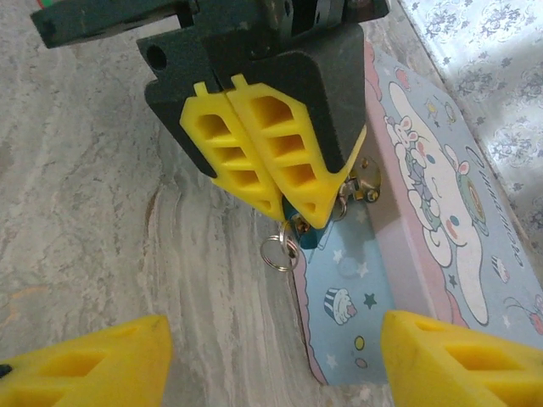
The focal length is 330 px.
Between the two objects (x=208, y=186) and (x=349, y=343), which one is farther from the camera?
(x=208, y=186)

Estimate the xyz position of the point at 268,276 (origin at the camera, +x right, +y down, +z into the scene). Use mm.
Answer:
(-2, 38, 174)

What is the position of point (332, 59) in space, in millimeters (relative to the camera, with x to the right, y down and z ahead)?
(14, -34, 78)

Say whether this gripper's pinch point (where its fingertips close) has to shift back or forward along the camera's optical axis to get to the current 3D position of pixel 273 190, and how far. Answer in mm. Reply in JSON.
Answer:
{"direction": "forward", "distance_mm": 20}

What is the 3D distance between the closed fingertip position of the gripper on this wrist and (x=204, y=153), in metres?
0.06

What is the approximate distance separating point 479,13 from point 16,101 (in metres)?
0.62

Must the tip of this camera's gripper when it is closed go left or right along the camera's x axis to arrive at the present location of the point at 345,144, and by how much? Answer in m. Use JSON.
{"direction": "right", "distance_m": 0.020}

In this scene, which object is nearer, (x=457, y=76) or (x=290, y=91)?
(x=290, y=91)

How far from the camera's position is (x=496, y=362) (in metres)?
0.07

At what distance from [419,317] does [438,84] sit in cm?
52.9

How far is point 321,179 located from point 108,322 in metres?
0.10

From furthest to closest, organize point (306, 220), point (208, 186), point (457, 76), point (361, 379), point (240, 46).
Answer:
point (457, 76) > point (208, 186) > point (361, 379) > point (306, 220) > point (240, 46)

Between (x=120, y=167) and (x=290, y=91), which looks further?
(x=120, y=167)

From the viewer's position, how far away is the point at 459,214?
0.16 m

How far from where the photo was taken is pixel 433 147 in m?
0.18

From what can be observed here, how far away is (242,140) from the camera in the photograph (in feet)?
0.32

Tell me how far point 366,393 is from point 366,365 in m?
0.06

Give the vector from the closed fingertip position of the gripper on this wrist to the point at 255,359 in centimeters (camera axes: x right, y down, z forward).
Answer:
(-0.9, 3.6, 5.9)

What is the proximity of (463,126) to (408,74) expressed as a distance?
62 millimetres

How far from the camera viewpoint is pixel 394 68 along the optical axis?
19.3 cm

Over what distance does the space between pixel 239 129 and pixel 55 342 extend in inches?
3.74

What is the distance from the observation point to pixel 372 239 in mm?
137

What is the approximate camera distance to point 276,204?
0.391 feet

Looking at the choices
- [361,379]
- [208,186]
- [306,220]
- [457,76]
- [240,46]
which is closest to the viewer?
[240,46]

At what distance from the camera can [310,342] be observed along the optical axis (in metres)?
0.17

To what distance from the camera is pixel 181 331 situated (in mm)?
137

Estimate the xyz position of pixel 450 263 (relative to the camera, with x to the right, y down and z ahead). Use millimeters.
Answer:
(75, 25, 138)
